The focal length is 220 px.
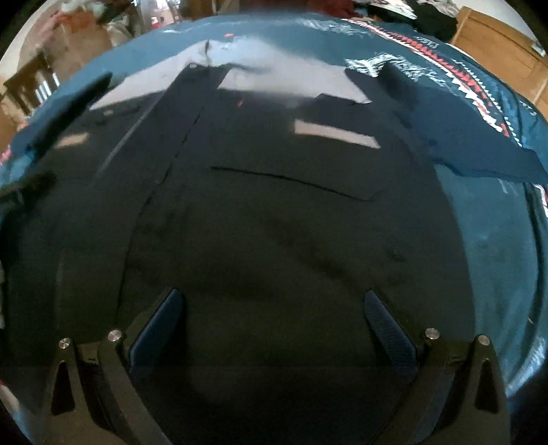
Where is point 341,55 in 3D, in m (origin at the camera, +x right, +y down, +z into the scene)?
(0.128, -0.322, 0.299)

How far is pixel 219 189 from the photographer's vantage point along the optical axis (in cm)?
14.3

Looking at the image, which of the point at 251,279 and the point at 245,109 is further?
the point at 245,109

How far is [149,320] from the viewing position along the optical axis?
0.070m

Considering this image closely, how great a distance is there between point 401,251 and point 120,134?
0.291 meters

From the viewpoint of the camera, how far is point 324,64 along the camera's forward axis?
0.291 m

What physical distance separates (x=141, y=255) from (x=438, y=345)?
0.524 feet

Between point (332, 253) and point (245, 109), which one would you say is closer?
point (332, 253)

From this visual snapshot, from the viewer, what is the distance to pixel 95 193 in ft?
0.458

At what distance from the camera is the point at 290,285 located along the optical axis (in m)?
0.110

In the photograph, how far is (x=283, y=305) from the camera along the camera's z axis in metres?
0.103

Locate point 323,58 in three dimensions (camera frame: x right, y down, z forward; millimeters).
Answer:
(92, -310, 304)

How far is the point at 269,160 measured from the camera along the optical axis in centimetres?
15.9

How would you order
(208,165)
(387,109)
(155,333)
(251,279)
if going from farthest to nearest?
(387,109), (208,165), (251,279), (155,333)

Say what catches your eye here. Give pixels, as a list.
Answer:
- bed (492, 246)

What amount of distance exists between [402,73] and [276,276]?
34.9 centimetres

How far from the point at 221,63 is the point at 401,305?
1.267ft

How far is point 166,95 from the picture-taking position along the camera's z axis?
218 mm
